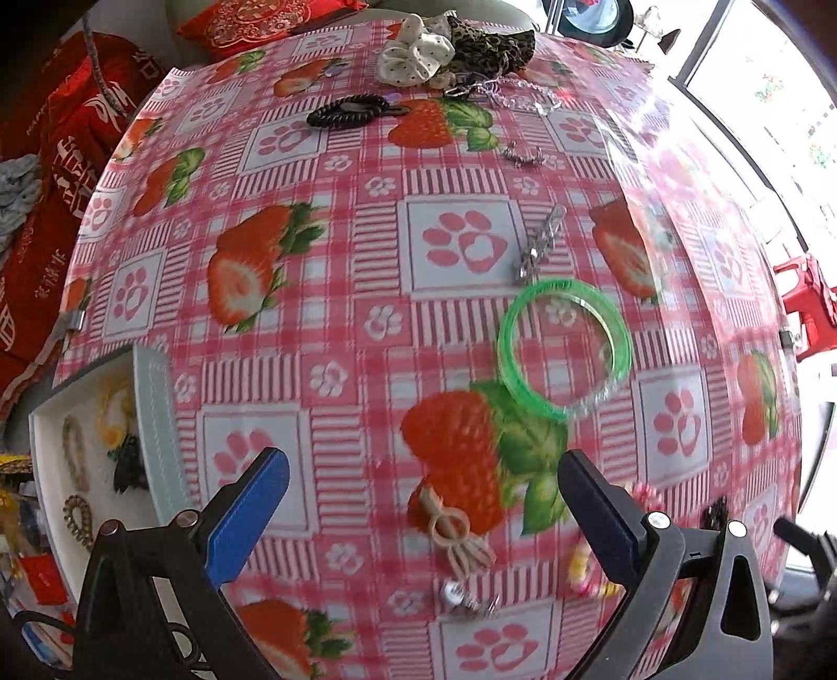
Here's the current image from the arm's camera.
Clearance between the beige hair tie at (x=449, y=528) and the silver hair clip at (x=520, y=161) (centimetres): 21
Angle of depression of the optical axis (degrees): 74
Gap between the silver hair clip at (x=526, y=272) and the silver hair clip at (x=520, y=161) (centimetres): 4
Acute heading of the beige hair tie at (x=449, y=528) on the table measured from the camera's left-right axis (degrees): 61
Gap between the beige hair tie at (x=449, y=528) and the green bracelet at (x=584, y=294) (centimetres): 6
